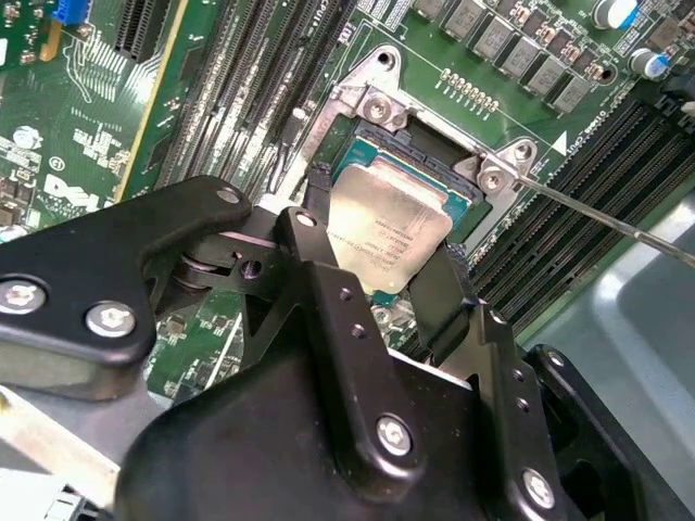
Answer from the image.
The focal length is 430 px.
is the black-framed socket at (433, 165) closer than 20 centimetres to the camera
Yes
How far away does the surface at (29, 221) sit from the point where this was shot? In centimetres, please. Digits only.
16.5
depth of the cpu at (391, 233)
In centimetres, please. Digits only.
14.6
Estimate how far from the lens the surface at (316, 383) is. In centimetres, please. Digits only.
7.1
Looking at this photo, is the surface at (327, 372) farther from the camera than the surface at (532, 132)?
No
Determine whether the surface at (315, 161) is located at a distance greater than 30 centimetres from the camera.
No
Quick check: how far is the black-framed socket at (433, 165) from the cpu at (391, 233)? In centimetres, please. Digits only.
2.7
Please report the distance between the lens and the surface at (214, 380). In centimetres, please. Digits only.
21.0
